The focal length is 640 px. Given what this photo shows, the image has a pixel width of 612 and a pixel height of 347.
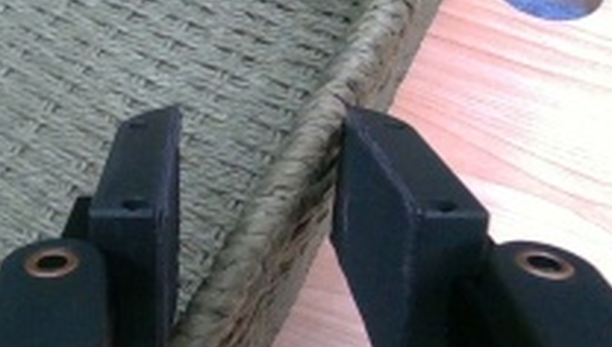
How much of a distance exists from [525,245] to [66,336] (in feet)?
0.172

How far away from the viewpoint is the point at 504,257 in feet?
0.253

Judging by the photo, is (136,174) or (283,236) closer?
(136,174)

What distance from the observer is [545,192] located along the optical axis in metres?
0.238

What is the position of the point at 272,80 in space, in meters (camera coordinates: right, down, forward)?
(-0.014, -0.036, 0.246)

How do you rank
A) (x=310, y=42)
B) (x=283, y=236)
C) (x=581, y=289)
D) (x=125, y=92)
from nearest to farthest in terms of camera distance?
(x=581, y=289)
(x=283, y=236)
(x=125, y=92)
(x=310, y=42)

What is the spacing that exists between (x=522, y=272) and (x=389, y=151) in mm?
25

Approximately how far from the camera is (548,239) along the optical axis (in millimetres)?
229

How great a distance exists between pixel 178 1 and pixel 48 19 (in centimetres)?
5.4

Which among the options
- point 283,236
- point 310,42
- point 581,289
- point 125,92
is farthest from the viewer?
point 310,42

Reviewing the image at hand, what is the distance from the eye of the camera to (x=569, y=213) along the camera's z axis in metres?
0.236

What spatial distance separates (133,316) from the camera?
7.6cm

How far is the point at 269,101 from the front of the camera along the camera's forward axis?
0.790ft

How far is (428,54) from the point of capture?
26.3cm

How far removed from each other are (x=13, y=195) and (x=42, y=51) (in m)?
0.065

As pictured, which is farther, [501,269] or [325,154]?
[325,154]

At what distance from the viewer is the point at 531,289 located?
0.072 metres

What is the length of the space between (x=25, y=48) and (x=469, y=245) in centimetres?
21.5

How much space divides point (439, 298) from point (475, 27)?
21.3cm

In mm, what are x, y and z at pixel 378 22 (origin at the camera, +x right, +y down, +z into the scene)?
(14, -32, 135)

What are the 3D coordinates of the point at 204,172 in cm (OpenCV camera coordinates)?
(-3.6, -0.1, 22.1)

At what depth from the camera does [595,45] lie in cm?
27.8

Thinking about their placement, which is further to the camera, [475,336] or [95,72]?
[95,72]
